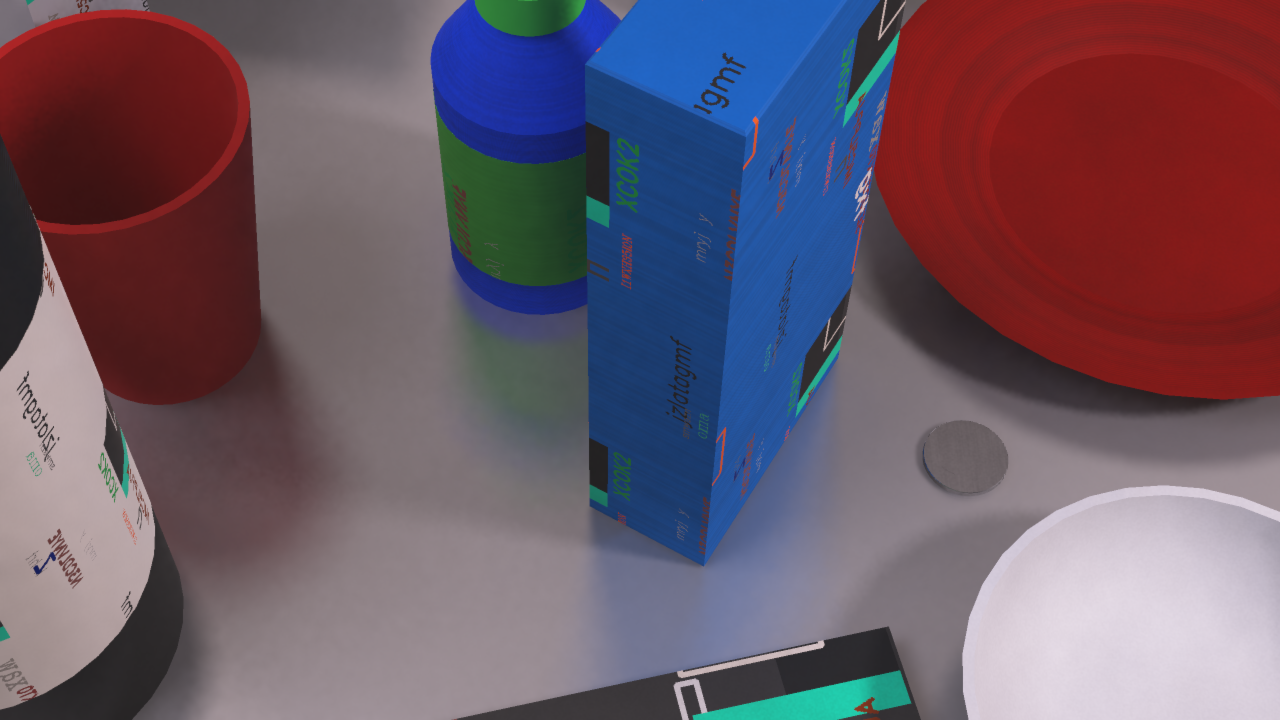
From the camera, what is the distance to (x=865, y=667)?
49.3cm

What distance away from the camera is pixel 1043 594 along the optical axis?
502 mm

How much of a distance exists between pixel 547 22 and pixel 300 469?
0.151 m

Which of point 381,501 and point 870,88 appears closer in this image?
point 870,88

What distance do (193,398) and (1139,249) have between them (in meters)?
0.295

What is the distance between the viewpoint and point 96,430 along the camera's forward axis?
42.2 cm

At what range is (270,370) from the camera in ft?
1.823

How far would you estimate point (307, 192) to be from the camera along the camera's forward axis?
1.949 feet

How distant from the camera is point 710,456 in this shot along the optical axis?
1.547 ft

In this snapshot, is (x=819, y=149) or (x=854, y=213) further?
(x=854, y=213)

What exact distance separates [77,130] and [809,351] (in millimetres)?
217

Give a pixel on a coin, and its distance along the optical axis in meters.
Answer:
(965, 458), 0.540 meters

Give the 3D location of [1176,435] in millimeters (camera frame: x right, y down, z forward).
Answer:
(159, 22, 548)

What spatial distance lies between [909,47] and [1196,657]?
22.2 cm

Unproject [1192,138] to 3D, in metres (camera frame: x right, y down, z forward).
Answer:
(0.182, -0.073, 0.608)

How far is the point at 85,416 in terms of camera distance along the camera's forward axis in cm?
41.3

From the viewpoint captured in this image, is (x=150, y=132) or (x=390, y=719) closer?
(x=390, y=719)

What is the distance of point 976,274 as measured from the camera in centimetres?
56.2
